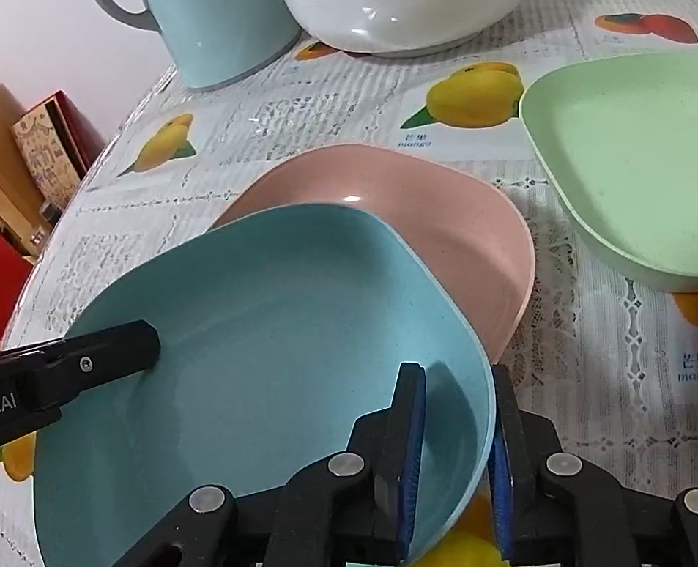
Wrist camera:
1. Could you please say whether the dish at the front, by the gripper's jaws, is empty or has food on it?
The dish at the front is empty.
2. Can you estimate how far the pink plate near x=412, y=212 is from the blue plate near x=266, y=350? [centimeters] Number only.
9
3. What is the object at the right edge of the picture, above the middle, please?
It is a light green plate with rounded corners.
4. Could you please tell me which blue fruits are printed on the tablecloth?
The printed fruits are yellow and orange, not blue.
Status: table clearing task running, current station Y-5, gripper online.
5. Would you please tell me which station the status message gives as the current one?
The current station is Y-5.
